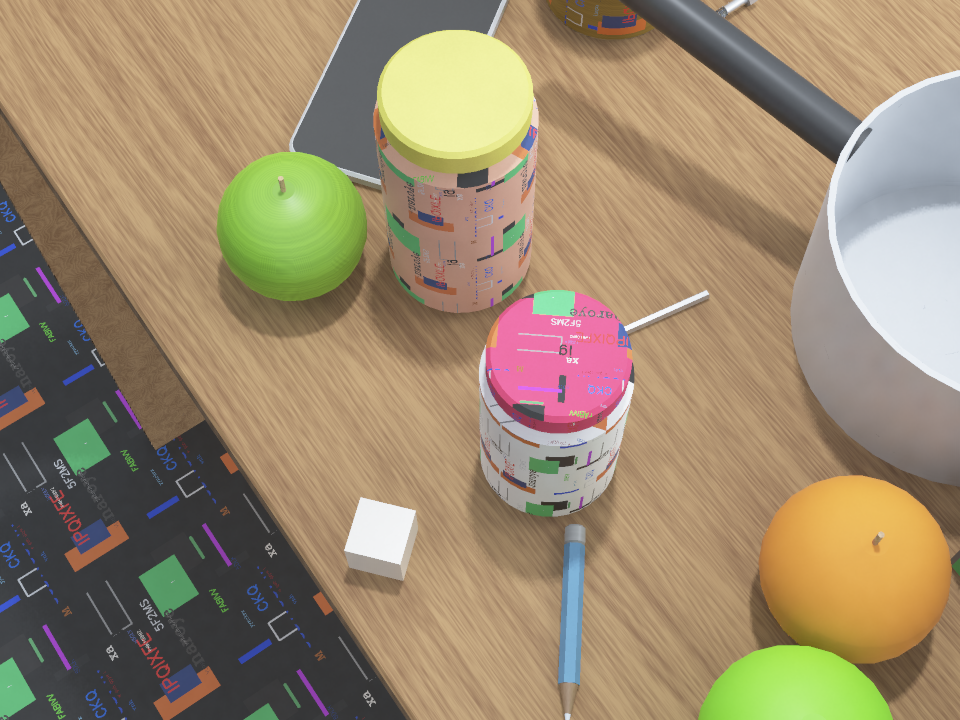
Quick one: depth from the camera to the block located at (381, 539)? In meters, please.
Approximately 0.622 m

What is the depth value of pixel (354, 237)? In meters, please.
Approximately 0.664 m

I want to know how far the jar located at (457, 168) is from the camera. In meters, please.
Approximately 0.579 m

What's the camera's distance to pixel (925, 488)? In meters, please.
Approximately 0.657 m

